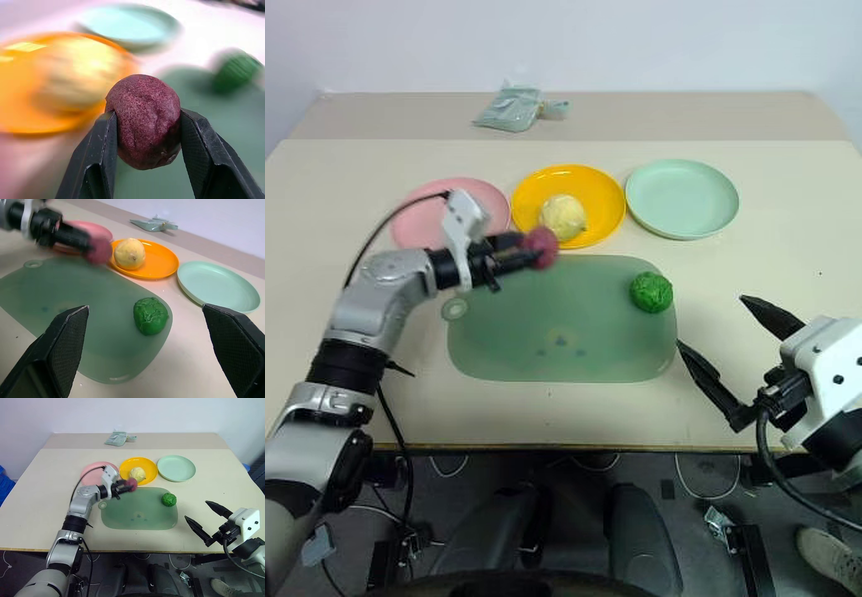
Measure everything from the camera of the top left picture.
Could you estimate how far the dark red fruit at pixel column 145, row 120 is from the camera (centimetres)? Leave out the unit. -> 9
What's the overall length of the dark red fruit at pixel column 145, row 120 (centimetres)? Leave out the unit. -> 6
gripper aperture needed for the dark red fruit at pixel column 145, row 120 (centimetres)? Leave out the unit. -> 4
